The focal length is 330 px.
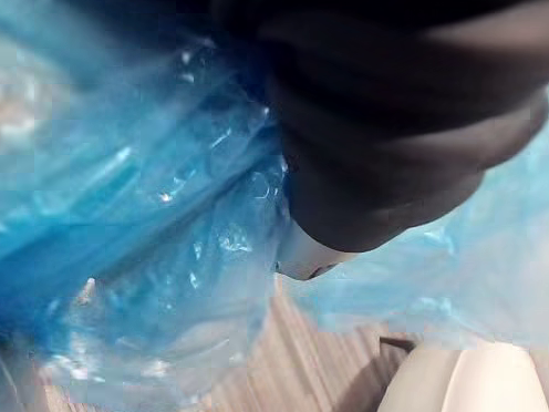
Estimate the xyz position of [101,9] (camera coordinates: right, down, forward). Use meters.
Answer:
(-0.041, -0.046, 0.079)

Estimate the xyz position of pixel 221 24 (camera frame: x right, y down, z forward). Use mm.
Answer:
(-10, -33, 62)

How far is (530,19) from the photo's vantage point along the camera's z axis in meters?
0.04

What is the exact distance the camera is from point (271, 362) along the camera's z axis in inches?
31.83

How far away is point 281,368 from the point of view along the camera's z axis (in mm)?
822

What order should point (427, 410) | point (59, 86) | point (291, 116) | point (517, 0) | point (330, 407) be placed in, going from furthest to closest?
point (330, 407)
point (427, 410)
point (59, 86)
point (291, 116)
point (517, 0)

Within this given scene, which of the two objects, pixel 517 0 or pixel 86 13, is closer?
pixel 517 0

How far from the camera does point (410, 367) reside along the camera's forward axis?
0.85 metres

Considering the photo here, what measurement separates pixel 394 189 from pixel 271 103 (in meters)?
0.03

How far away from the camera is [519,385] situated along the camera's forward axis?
78.4 centimetres

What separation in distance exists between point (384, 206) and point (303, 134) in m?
0.02

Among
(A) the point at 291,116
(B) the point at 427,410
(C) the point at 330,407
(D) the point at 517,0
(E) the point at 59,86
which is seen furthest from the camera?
(C) the point at 330,407

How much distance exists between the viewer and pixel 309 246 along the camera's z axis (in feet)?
0.29

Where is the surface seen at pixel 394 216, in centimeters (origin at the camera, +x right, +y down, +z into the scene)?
(2.6, 0.2, 7.5)

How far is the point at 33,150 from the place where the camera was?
3.22 inches

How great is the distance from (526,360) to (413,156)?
43.61 inches

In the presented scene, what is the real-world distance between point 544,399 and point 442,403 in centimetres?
42.1

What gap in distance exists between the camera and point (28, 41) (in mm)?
80

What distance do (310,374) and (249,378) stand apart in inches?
7.78

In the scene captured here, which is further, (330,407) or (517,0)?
(330,407)

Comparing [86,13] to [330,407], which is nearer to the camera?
[86,13]

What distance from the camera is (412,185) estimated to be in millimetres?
63
